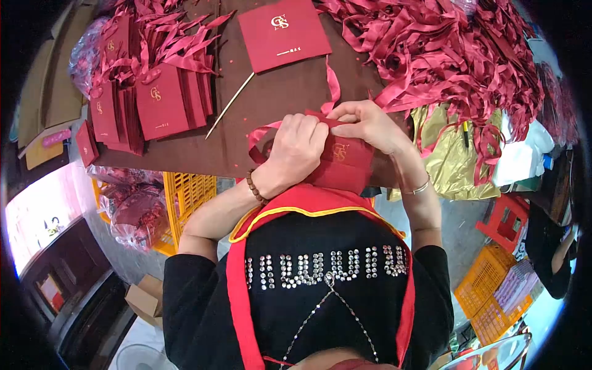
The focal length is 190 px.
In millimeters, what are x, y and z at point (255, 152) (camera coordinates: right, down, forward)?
(-70, -60, 314)

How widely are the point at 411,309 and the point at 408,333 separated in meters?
0.03

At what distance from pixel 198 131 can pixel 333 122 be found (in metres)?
0.26

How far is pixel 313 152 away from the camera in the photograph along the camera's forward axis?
235 millimetres

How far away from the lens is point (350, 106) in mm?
251

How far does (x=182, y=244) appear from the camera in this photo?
267 millimetres

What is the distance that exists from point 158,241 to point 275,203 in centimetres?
77.9

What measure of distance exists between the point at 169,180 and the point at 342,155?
21.90 inches

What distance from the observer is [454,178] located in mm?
342

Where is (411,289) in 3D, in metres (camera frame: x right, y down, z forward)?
(0.124, 0.109, 0.153)

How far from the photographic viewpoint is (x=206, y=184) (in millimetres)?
858

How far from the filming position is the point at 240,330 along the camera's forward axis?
128 millimetres

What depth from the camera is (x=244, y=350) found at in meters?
0.12

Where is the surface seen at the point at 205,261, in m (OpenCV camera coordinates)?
(-0.133, 0.108, 0.241)

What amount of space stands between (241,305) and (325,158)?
254 mm

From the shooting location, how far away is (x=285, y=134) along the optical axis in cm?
24.0

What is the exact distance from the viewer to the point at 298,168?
252 millimetres
